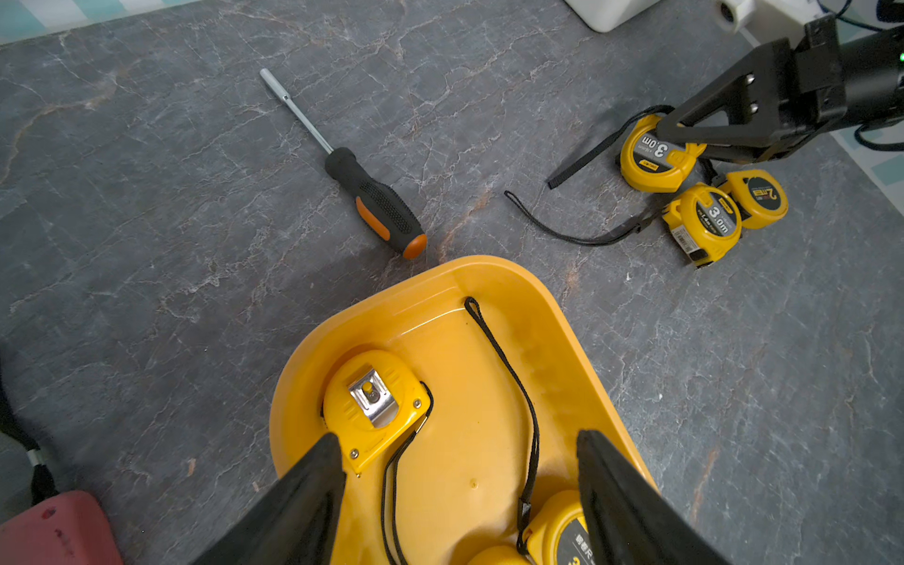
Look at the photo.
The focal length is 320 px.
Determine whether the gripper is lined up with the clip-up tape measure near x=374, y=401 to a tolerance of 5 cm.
Nope.

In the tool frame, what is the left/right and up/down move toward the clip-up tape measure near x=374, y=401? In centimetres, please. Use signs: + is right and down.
[-5.0, 6.2]

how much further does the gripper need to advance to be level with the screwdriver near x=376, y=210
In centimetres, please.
15.7

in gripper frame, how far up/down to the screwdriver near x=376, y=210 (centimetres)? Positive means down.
-2.5

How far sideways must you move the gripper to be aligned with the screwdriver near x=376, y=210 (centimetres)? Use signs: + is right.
-5.7

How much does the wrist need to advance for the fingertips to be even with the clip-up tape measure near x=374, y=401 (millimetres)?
75

